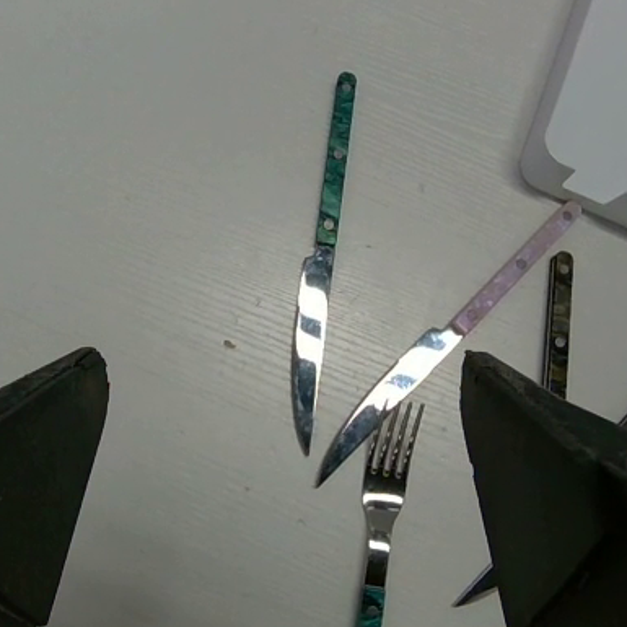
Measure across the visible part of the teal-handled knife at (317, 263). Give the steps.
True size ≈ 22.3 cm
Endpoints: (297, 434), (341, 73)
Size in pixels = √((341 − 297)² + (434 − 73)²) = 364 px
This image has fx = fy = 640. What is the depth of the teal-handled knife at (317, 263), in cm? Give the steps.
Depth = focal length × true size / size in pixels = 640 × 22.3 / 364 = 39.2 cm
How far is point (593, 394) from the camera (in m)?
0.377
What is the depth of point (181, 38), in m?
0.406
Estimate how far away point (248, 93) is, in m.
0.401
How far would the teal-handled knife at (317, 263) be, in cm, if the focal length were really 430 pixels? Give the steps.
Depth = focal length × true size / size in pixels = 430 × 22.3 / 364 = 26.3 cm
